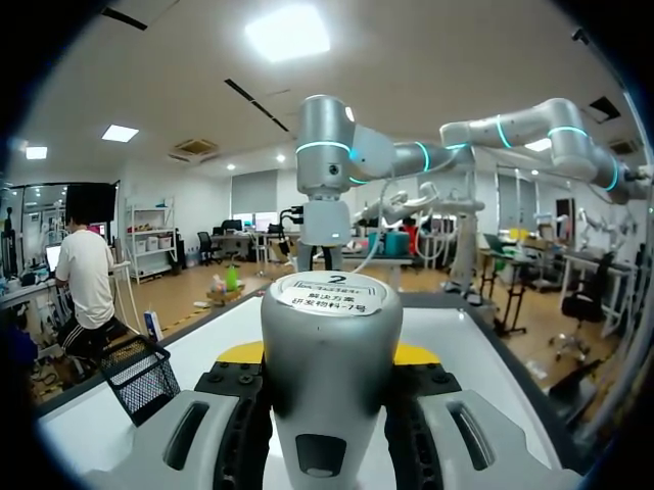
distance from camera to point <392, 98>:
2.22 meters
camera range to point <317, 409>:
0.06 meters
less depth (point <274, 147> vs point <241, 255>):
point <274, 147>
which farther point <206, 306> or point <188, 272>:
point <188, 272>
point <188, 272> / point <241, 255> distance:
1.50 meters
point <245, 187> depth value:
5.32 meters
